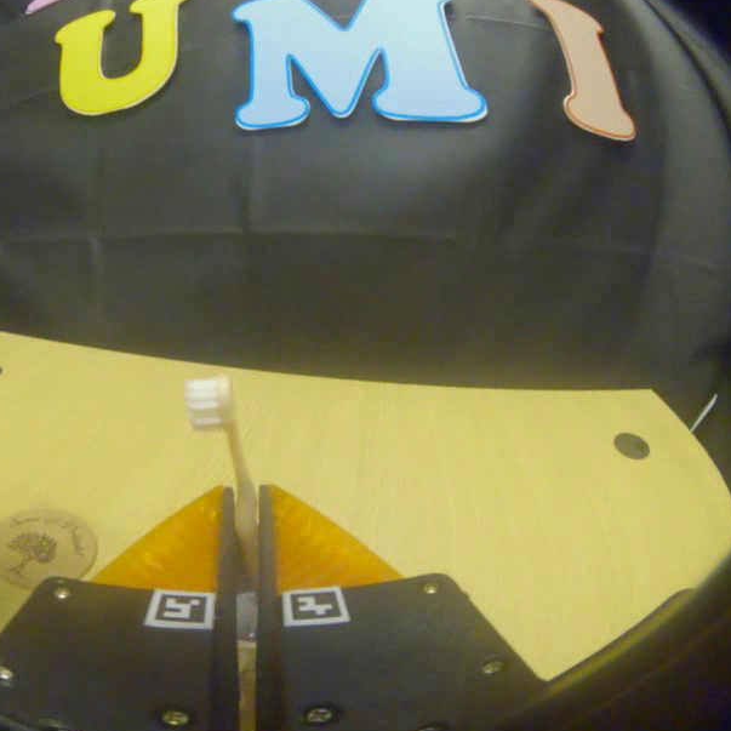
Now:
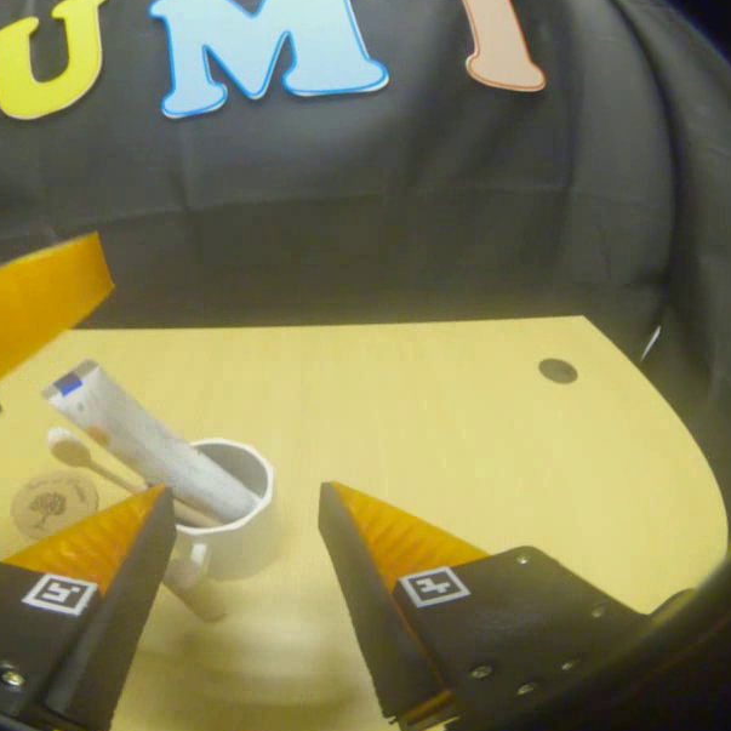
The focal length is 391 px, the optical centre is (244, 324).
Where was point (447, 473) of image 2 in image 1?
[520, 568]
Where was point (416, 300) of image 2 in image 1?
[486, 359]
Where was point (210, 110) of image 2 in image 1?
[289, 126]
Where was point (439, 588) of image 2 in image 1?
on the gripper
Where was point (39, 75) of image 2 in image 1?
[108, 70]
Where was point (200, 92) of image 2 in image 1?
[280, 105]
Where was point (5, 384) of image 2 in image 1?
[16, 399]
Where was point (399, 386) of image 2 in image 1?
[472, 460]
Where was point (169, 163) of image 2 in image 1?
[235, 178]
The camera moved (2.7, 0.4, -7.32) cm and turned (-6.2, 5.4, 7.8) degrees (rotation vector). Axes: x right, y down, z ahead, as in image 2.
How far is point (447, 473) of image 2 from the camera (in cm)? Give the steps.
In image 1: (520, 568)
Lens distortion: too large to triangulate
Estimated depth: about 27.7 cm
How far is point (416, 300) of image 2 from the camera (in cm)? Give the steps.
In image 1: (486, 359)
Lens distortion: too large to triangulate
Estimated depth: about 61.2 cm
